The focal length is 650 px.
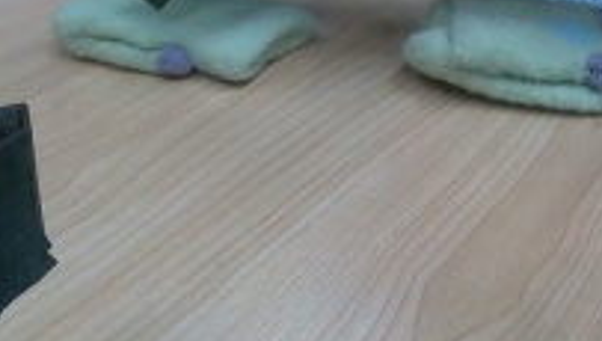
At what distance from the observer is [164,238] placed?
19.8 cm

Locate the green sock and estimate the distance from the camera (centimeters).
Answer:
(185,28), 28.0 centimeters

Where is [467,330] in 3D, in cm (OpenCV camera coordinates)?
(4.2, 4.0, 16.7)

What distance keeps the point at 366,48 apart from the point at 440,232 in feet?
0.418

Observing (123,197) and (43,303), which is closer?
(43,303)

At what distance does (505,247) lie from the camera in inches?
7.51

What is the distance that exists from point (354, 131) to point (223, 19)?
0.288 ft

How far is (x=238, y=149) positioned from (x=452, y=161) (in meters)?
0.076

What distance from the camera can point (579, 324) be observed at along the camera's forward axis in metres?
0.167

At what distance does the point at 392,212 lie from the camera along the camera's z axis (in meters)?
0.205

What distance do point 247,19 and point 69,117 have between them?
0.088 m

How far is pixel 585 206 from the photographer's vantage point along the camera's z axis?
0.204 meters

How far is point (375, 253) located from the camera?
0.623ft

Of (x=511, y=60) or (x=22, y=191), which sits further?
(x=511, y=60)

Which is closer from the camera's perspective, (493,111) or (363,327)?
(363,327)

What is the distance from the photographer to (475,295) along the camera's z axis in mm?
177

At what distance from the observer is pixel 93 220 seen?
8.05 inches

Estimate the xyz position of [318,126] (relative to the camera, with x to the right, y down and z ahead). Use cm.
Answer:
(0.7, -1.7, 24.6)
